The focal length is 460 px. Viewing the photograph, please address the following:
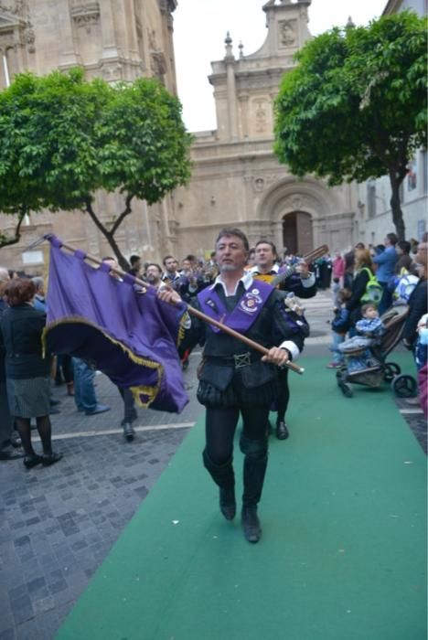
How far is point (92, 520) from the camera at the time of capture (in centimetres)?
378

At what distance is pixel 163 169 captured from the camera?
38.3 feet

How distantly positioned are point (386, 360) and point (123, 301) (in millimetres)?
5877

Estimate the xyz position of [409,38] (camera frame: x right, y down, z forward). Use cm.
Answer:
(385, -554, 911)

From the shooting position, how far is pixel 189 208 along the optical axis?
29250 millimetres

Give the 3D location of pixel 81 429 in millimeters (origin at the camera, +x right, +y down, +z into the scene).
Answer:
(-1717, 1420, 6004)

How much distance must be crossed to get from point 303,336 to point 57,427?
4.15m

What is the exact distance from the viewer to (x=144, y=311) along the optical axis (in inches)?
140

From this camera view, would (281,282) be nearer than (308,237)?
Yes

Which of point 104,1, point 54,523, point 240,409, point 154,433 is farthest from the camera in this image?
point 104,1

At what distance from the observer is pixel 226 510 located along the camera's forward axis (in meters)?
3.54

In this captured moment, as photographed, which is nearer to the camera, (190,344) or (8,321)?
(190,344)

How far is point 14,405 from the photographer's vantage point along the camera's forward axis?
4.75 m

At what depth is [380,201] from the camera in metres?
22.2

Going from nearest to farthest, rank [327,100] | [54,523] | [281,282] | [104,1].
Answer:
[54,523]
[281,282]
[327,100]
[104,1]

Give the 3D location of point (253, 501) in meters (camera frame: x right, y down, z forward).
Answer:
(0.29, 1.32, 3.37)

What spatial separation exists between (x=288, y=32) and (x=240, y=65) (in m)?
3.56

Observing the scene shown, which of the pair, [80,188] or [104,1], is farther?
[104,1]

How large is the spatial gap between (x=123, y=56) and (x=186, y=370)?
17.2 m

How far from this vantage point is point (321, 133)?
10.6 m

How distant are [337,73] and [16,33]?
17.5m

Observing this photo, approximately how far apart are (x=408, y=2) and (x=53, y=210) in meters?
15.2

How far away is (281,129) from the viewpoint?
37.9ft
